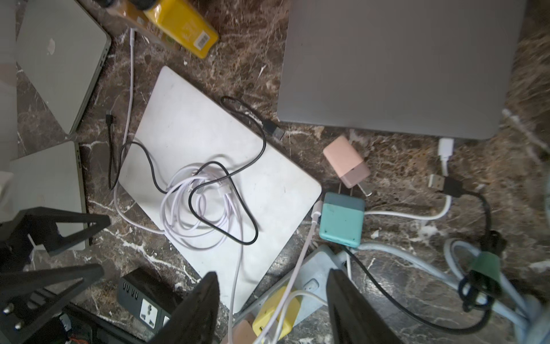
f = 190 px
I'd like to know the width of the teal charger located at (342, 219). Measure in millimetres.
About 41 millimetres

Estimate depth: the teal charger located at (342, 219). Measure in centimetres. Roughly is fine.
About 20 centimetres

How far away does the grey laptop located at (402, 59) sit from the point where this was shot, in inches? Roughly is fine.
About 8 inches

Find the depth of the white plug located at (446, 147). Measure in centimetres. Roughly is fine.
About 19 centimetres

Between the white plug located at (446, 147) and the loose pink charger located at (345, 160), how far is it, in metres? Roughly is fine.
About 0.10 metres

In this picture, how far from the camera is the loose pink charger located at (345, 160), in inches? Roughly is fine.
About 8 inches

